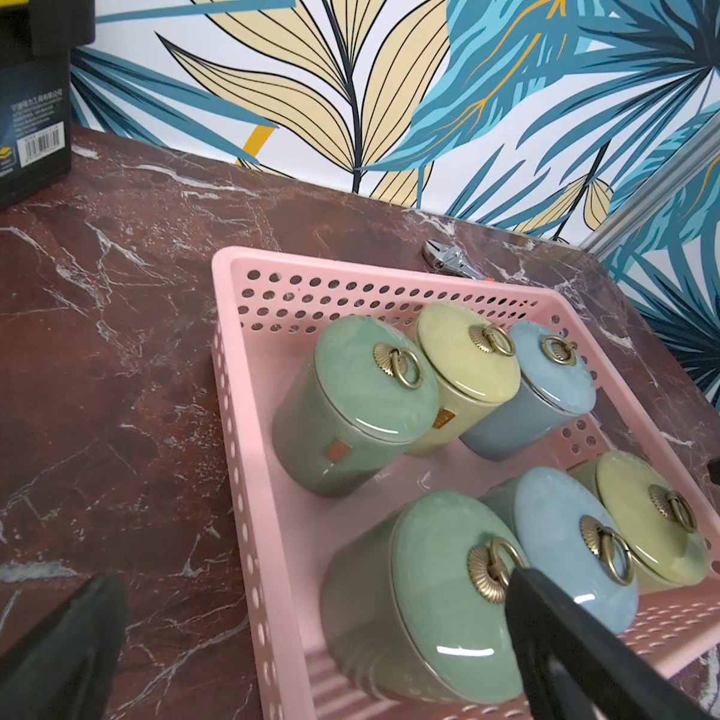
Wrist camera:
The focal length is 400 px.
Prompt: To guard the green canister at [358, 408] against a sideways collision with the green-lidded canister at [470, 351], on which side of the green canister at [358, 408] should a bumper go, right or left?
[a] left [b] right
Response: [b]

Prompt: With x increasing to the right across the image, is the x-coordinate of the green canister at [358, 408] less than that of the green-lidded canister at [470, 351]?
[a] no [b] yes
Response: [b]

